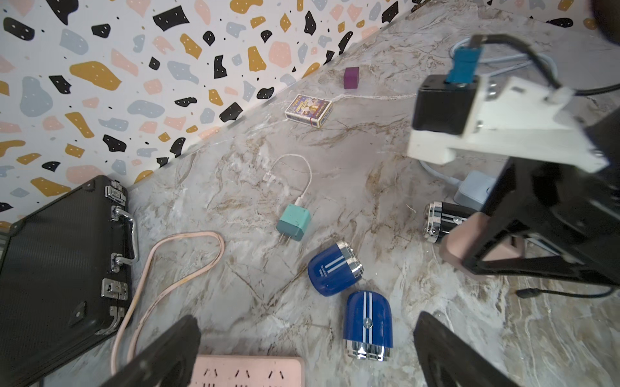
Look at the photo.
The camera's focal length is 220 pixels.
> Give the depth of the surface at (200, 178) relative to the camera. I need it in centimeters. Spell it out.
Forty-six centimetres
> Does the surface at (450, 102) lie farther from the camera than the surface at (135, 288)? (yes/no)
No
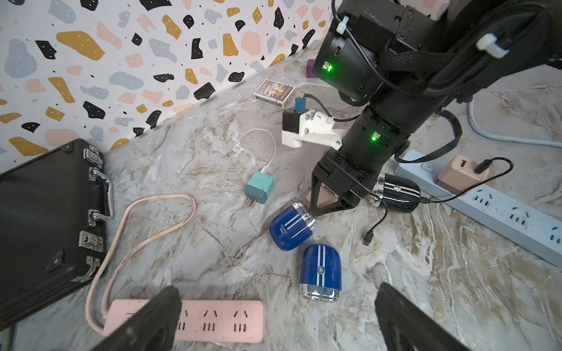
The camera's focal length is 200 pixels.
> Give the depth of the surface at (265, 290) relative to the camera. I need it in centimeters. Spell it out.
Twenty-nine centimetres
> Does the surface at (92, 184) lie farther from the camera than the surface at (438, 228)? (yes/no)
Yes
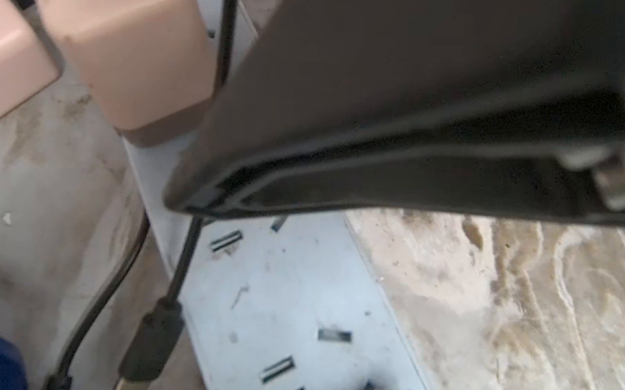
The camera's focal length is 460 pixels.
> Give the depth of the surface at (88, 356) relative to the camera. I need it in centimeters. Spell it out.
Thirteen centimetres
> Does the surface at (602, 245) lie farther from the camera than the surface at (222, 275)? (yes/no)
Yes
